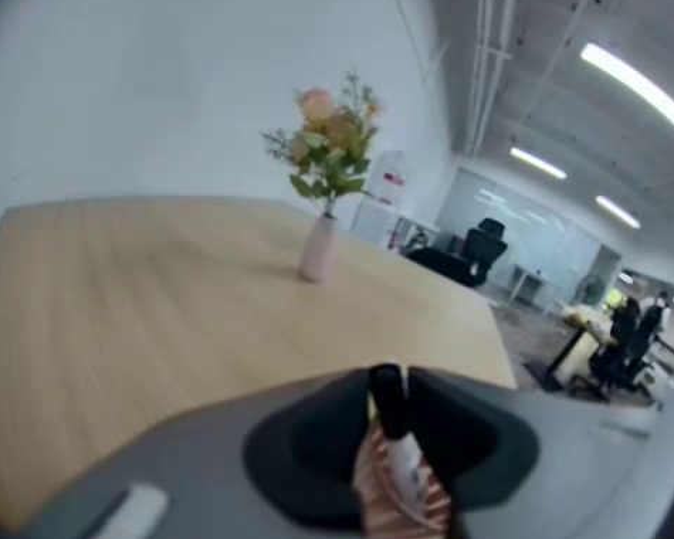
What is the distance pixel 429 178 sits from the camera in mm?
3503

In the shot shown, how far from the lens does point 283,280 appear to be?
38.5 centimetres

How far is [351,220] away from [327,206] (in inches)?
57.28

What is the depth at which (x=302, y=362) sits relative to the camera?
0.24 metres

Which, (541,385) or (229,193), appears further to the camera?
(541,385)

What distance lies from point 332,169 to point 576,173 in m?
6.20

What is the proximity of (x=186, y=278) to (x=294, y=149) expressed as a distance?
24.0 cm

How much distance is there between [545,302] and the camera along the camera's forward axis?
3.49 metres

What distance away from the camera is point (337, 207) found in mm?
1494

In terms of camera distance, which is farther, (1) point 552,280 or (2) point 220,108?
(1) point 552,280

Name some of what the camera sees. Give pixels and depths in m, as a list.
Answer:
- pen (402, 447): 0.097 m

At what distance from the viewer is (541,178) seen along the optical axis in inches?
127.62

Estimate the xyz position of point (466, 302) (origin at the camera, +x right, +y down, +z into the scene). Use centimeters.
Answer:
(37.6, 10.2, 55.3)

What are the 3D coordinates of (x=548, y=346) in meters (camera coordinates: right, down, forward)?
(2.950, 1.168, 2.051)

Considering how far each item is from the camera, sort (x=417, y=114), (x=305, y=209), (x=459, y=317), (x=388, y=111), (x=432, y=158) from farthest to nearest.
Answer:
(x=432, y=158), (x=417, y=114), (x=388, y=111), (x=305, y=209), (x=459, y=317)

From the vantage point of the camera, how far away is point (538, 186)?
10.871ft

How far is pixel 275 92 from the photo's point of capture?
69.1 cm

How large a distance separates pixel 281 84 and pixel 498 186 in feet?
16.79
